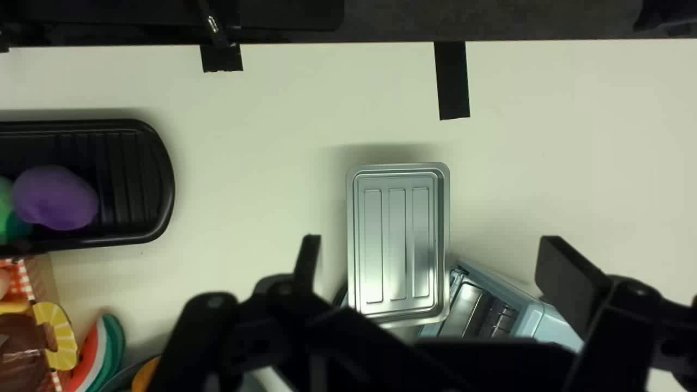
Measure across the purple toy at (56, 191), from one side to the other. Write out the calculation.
Actual size ≈ 6.8 cm
Edge pixels: (47, 226), (63, 167)
Size in the image = √((63 - 47)² + (226 - 167)²) = 61 px
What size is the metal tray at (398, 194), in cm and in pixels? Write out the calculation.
Actual size ≈ 22.3 cm
Edge pixels: (397, 164), (399, 326)
Size in the image = √((399 - 397)² + (326 - 164)²) = 162 px
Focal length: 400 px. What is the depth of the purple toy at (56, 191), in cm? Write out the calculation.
Depth = focal length × actual size / size in the image = 400 × 6.8 / 61 = 44.6 cm
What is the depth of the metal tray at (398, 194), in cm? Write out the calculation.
Depth = focal length × actual size / size in the image = 400 × 22.3 / 162 = 55.1 cm
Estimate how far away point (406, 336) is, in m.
0.630
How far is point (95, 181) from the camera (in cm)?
49.6
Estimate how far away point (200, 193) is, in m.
0.533
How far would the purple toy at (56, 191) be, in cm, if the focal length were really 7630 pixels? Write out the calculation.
Depth = focal length × actual size / size in the image = 7630 × 6.8 / 61 = 850.6 cm
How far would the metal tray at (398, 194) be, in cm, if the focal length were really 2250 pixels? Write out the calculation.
Depth = focal length × actual size / size in the image = 2250 × 22.3 / 162 = 309.7 cm
